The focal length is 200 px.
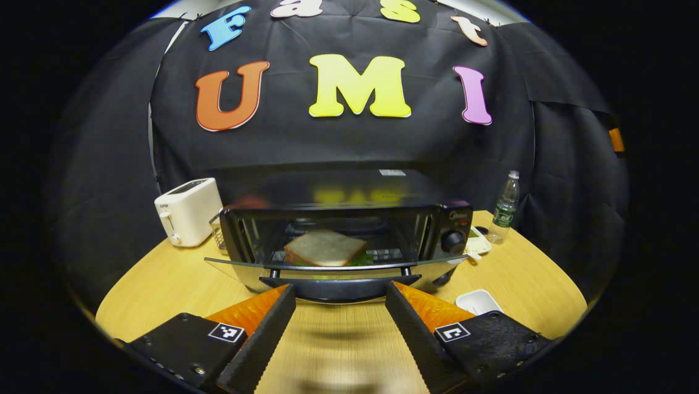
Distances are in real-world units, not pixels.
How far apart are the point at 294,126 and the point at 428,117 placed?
1.419 ft

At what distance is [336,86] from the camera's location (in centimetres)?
52.6

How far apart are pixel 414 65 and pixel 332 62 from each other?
28.9cm

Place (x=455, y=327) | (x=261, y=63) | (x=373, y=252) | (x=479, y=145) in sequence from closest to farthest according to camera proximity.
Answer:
1. (x=455, y=327)
2. (x=373, y=252)
3. (x=261, y=63)
4. (x=479, y=145)

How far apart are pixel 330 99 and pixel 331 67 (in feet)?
0.478

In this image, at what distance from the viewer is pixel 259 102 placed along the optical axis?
20.21 inches

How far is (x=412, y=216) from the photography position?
0.705ft

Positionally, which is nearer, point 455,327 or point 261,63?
point 455,327

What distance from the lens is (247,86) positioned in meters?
0.492

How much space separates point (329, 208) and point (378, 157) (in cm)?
42.2

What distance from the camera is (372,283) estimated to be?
5.60 inches

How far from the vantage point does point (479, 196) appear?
670 millimetres

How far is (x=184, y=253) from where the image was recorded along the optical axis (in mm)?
350

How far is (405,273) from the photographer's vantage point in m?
0.150

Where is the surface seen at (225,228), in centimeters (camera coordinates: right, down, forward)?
(-15.7, 4.4, 21.1)

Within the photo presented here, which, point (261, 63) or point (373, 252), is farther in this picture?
point (261, 63)

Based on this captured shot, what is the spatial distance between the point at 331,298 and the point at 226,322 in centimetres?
8.4

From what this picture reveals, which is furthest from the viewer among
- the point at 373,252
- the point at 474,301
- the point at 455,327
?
the point at 373,252

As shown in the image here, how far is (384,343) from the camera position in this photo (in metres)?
0.192

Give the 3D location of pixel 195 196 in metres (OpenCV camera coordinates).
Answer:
(-0.392, -0.005, 0.387)

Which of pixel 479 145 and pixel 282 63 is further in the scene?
pixel 479 145

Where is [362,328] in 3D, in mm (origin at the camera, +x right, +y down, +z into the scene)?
(21, 212, 222)

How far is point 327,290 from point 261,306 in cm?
5.6
